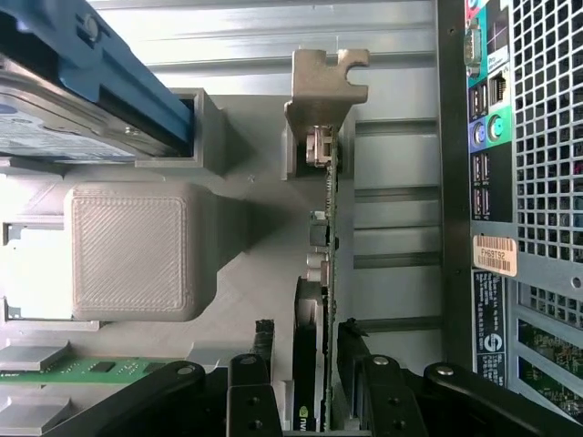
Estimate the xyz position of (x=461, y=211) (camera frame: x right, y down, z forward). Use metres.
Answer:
(0.092, -0.006, 0.192)

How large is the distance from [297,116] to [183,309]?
2.82 inches

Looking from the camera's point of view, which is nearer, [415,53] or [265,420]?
[265,420]

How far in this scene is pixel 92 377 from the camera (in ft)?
0.64

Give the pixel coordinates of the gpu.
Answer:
[324,228]

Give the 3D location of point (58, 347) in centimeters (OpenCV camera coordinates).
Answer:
(-13.7, 7.3, 20.9)

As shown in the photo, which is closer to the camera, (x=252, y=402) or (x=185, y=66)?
(x=252, y=402)

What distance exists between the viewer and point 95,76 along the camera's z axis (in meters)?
0.09

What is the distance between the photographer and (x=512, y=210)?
15.4 cm

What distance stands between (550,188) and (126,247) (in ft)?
0.47

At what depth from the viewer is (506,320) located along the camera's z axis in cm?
19.1

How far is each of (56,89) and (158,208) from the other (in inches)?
1.74

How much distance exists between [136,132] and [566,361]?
195 mm

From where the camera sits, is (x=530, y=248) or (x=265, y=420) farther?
(x=530, y=248)

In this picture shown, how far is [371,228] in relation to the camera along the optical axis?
0.21 metres

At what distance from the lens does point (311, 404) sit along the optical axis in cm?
13.9

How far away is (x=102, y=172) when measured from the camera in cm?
20.5

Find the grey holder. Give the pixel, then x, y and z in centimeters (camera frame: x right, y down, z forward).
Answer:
(128,251), at (-3.2, 0.6, 7.0)

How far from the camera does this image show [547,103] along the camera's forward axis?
0.428 feet
